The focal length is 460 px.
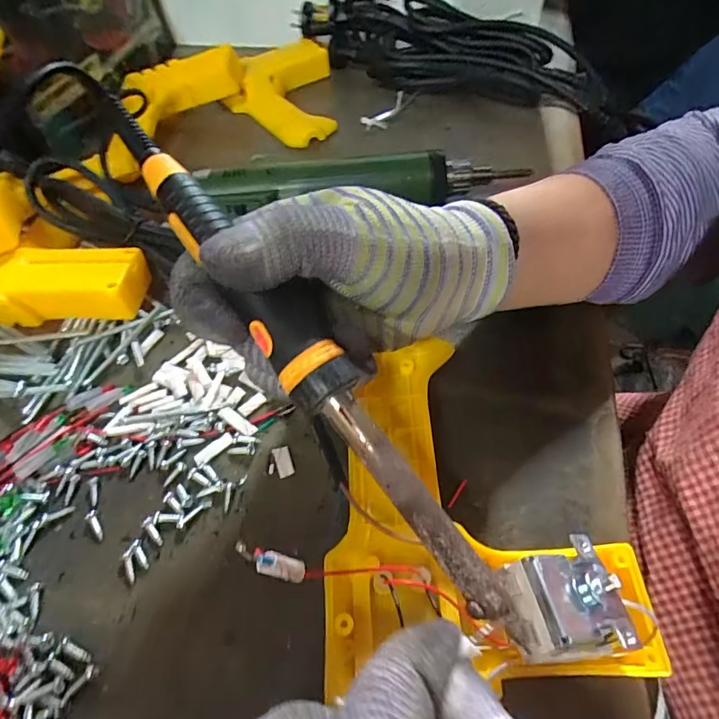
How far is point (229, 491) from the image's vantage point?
22.5 centimetres

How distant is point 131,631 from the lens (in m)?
0.194

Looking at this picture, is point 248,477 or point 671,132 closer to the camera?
point 248,477

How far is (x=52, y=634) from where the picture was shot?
0.627 feet

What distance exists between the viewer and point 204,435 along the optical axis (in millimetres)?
246

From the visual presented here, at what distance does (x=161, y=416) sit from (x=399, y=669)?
18.9 cm

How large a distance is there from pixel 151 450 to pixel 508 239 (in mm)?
205

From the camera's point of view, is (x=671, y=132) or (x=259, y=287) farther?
(x=671, y=132)

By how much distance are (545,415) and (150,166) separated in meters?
0.219

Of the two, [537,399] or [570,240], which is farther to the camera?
[537,399]

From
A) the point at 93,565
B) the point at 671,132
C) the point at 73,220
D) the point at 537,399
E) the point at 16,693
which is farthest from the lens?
the point at 73,220

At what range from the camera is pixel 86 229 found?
0.340 meters

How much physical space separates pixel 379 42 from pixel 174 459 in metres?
0.440

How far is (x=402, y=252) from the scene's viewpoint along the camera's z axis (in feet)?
0.549

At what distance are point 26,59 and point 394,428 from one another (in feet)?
1.362

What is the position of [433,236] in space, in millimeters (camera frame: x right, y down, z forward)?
(29, -47, 176)

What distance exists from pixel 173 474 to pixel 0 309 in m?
0.157

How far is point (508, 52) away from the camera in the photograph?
18.07 inches

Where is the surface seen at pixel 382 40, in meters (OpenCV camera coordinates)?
(0.023, -0.318, 0.456)

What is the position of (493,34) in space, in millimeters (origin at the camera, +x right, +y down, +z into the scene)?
(132, -322, 453)

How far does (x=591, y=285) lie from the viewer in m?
0.249

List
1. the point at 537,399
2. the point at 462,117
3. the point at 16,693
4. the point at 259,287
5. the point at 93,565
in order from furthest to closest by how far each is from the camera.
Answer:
the point at 462,117
the point at 537,399
the point at 93,565
the point at 16,693
the point at 259,287

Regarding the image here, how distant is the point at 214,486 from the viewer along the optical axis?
228 millimetres
